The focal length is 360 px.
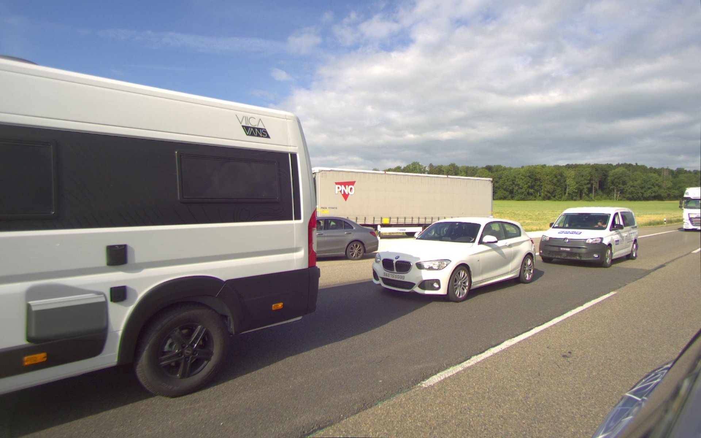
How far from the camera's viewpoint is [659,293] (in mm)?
6791

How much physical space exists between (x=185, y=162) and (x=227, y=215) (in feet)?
1.79

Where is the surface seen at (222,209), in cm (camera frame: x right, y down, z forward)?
(-107, -5, 316)

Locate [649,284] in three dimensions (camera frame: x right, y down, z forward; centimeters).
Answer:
(646, 142, 772)

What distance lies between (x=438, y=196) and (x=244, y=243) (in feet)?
72.2

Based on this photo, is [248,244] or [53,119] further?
[248,244]

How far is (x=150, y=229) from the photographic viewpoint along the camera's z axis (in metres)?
2.79

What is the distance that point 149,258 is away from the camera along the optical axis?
2800 millimetres

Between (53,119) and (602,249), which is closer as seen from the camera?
(53,119)

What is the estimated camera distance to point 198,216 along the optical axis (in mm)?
3032

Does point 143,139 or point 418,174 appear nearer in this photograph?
point 143,139

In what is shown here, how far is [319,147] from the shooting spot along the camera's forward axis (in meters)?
3.77

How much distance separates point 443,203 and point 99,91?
23.1 m

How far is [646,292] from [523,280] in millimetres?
2101

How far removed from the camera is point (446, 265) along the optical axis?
236 inches

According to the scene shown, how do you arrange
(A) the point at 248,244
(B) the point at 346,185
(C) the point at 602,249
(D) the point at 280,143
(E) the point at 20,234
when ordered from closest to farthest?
1. (E) the point at 20,234
2. (A) the point at 248,244
3. (D) the point at 280,143
4. (C) the point at 602,249
5. (B) the point at 346,185

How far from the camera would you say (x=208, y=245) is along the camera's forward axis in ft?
10.1

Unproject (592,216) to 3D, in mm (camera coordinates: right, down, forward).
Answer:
(8581, 77, 12611)

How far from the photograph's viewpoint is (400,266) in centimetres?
660

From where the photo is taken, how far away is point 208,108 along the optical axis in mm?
3184

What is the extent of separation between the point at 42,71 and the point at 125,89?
0.49 metres

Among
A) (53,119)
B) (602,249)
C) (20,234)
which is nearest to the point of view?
(20,234)

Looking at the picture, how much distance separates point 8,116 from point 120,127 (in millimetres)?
619
